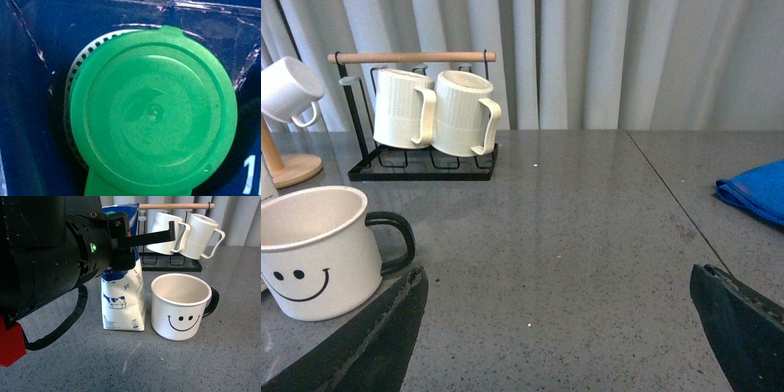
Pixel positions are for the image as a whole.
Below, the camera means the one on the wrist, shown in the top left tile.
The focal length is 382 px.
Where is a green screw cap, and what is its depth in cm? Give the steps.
Position in the image: (150, 118)
Opposite edges: (73, 140), (237, 114)
Size in pixels = √((237 − 73)² + (140 − 114)²) = 166 px
Physical size ≈ 2.9 cm
Depth = focal length × physical size ÷ size in pixels = 382 × 2.9 ÷ 166 = 6.7 cm
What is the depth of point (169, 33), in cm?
6.8
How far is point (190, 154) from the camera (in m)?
0.067
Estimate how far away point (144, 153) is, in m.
0.067
